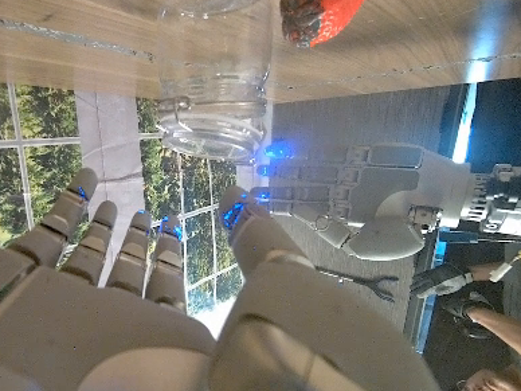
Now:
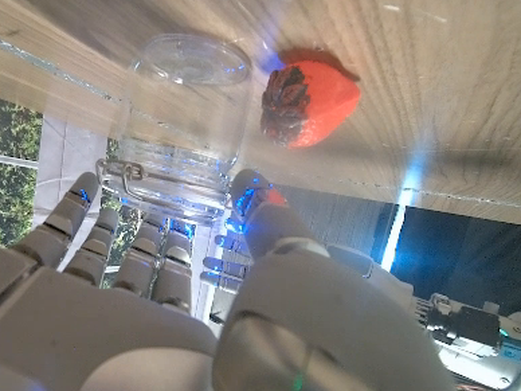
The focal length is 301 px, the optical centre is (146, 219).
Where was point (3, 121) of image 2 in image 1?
[42, 106]
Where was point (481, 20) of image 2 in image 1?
out of view
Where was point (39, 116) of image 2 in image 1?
[71, 93]
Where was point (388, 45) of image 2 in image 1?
out of view
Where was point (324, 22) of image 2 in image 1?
out of view
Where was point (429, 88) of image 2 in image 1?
out of view
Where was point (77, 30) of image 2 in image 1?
out of view
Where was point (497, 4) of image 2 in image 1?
out of view
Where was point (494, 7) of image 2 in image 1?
out of view
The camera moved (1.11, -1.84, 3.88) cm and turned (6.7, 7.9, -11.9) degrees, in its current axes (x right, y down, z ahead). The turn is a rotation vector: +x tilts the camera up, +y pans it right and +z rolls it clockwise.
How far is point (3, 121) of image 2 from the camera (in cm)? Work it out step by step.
Same point in image 1: (42, 106)
Lens distortion: small, but non-square pixels can throw off triangulation
Estimated depth ≈ 50.2 cm
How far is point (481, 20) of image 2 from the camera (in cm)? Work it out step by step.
Same point in image 1: out of view, so can't triangulate
Estimated depth ≈ 11.0 cm
